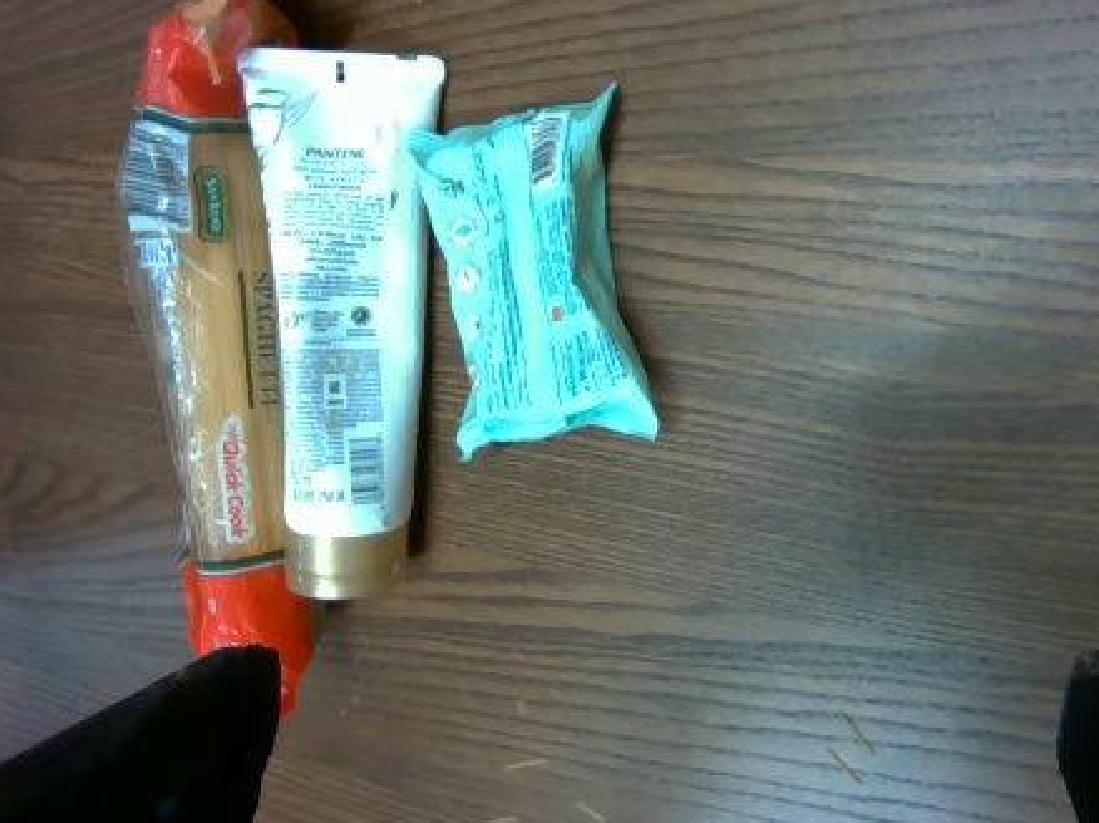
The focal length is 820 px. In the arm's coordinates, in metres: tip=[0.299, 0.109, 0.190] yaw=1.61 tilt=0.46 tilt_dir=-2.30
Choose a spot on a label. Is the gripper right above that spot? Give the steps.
Label: pixel (232, 435)
Spot straight below the gripper: (857, 433)
Offset right in the image ≈ -0.238 m
Offset up in the image ≈ -0.010 m
Image right, in the arm's axes = (cos(yaw), sin(yaw)) = (cos(1.61), sin(1.61)) = (-0.039, 0.999)
Image up, in the arm's axes = (-sin(yaw), cos(yaw)) = (-0.999, -0.039)
Move = offset right * image right + offset up * image up = -0.238 * (-0.039, 0.999) + (-0.010) * (-0.999, -0.039) = (0.019, -0.237) m
New position = tip + move = (0.299, 0.109) + (0.019, -0.237) = (0.318, -0.128) m
Distance to move = sqrt(0.019^2 + (-0.237)^2) = 0.238 m
Lined up (within 0.02 m)? 0.238 >= 0.02, so no
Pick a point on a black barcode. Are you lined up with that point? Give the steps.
Black barcode: pixel (159, 146)
Spot straight below the gripper: (857, 433)
Offset right in the image ≈ -0.255 m
Offset up in the image ≈ 0.101 m
Image right, in the arm's axes = (cos(yaw), sin(yaw)) = (cos(1.61), sin(1.61)) = (-0.039, 0.999)
Image up, in the arm's axes = (-sin(yaw), cos(yaw)) = (-0.999, -0.039)
Move = offset right * image right + offset up * image up = -0.255 * (-0.039, 0.999) + 0.101 * (-0.999, -0.039) = (-0.091, -0.259) m
New position = tip + move = (0.299, 0.109) + (-0.091, -0.259) = (0.208, -0.150) m
Distance to move = sqrt((-0.091)^2 + (-0.259)^2) = 0.275 m
Lined up (within 0.02 m)? 0.275 >= 0.02, so no
